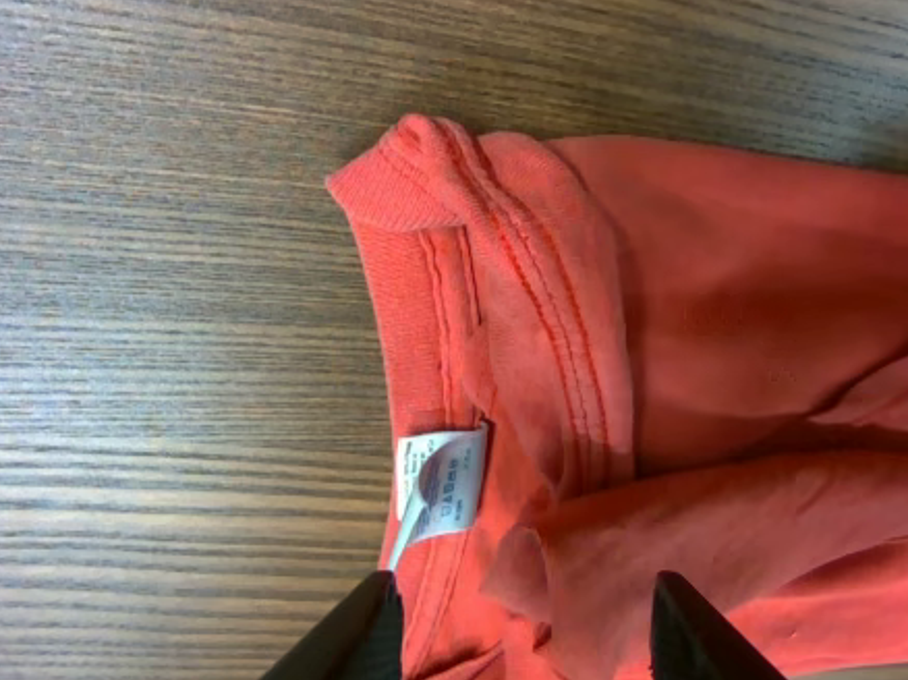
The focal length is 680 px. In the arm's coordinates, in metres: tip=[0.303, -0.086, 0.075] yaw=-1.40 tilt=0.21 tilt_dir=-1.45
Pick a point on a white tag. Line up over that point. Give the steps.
White tag: pixel (440, 457)
Spot straight below the gripper: (461, 360)
Error right in the image ≈ -0.006 m
Error up in the image ≈ -0.025 m
Image right, in the arm's axes = (cos(yaw), sin(yaw)) = (cos(-1.40), sin(-1.40)) = (0.170, -0.985)
Image up, in the arm's axes = (-sin(yaw), cos(yaw)) = (0.985, 0.170)
Move = error right × image right + error up × image up = -0.006 × (0.170, -0.985) + (-0.025) × (0.985, 0.170) = (-0.026, 0.002) m
New position = tip + move = (0.303, -0.086) + (-0.026, 0.002) = (0.277, -0.084) m
Length of the move = √((-0.026)² + 0.002²) = 0.026 m
Lined up already (within 0.02 m)? 0.026 ≥ 0.02, so no
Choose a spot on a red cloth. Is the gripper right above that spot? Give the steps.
Red cloth: pixel (824, 374)
Spot straight below the gripper: (461, 360)
Error right in the image ≈ 0.102 m
Error up in the image ≈ -0.014 m
Image right, in the arm's axes = (cos(yaw), sin(yaw)) = (cos(-1.40), sin(-1.40)) = (0.170, -0.985)
Image up, in the arm's axes = (-sin(yaw), cos(yaw)) = (0.985, 0.170)
Move = error right × image right + error up × image up = 0.102 × (0.170, -0.985) + (-0.014) × (0.985, 0.170) = (0.004, -0.103) m
New position = tip + move = (0.303, -0.086) + (0.004, -0.103) = (0.307, -0.189) m
Length of the move = √(0.004² + (-0.103)²) = 0.103 m
Lined up (within 0.02 m)? 0.103 ≥ 0.02, so no
